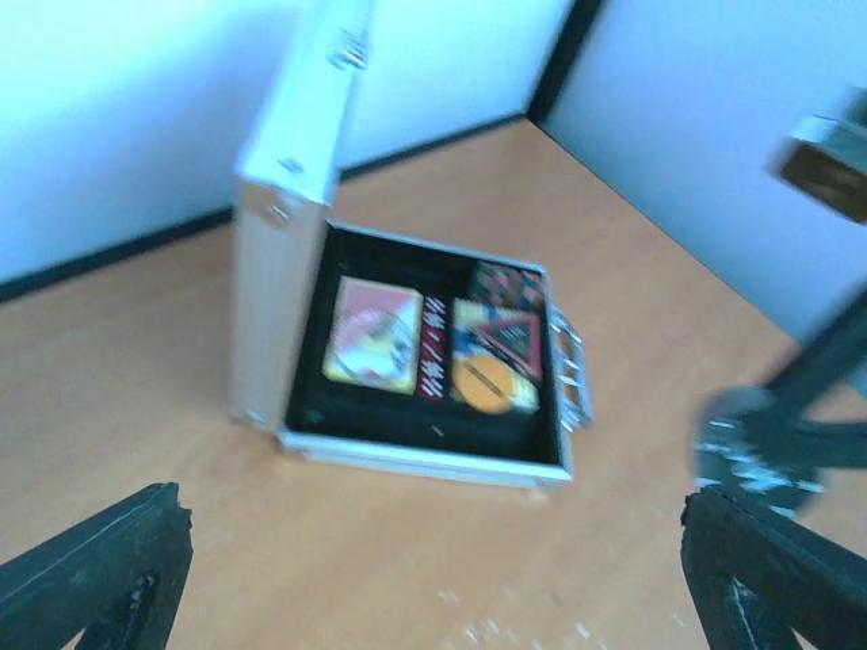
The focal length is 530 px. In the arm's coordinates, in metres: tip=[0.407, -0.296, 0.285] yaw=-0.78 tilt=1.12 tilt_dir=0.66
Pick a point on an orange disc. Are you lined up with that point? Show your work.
Orange disc: at (482, 378)
Spot straight below the gripper: below the picture
Offset right in the picture ~ 0.097 m
Offset up in the picture ~ 0.190 m
Picture right, in the arm's axes = (cos(yaw), sin(yaw)) = (cos(-0.78), sin(-0.78)) = (0.711, -0.703)
Picture up, in the arm's axes = (-sin(yaw), cos(yaw)) = (0.703, 0.711)
Move = offset right * picture right + offset up * picture up = 0.097 * (0.711, -0.703) + 0.190 * (0.703, 0.711) = (0.203, 0.067) m
Target = tip + move = (0.407, -0.296) + (0.203, 0.067) = (0.610, -0.229) m
Length of the move = sqrt(0.203**2 + 0.067**2) = 0.214 m
Lined up (within 0.02 m)? 0.214 >= 0.02, so no
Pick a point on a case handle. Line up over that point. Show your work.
Case handle: at (576, 412)
Spot straight below the gripper: below the picture
Offset right in the picture ~ 0.190 m
Offset up in the picture ~ 0.191 m
Picture right, in the arm's axes = (cos(yaw), sin(yaw)) = (cos(-0.78), sin(-0.78)) = (0.711, -0.703)
Picture up, in the arm's axes = (-sin(yaw), cos(yaw)) = (0.703, 0.711)
Move = offset right * picture right + offset up * picture up = 0.190 * (0.711, -0.703) + 0.191 * (0.703, 0.711) = (0.269, 0.002) m
Target = tip + move = (0.407, -0.296) + (0.269, 0.002) = (0.676, -0.294) m
Length of the move = sqrt(0.269**2 + 0.002**2) = 0.269 m
Lined up already (within 0.02 m)? 0.269 >= 0.02, so no
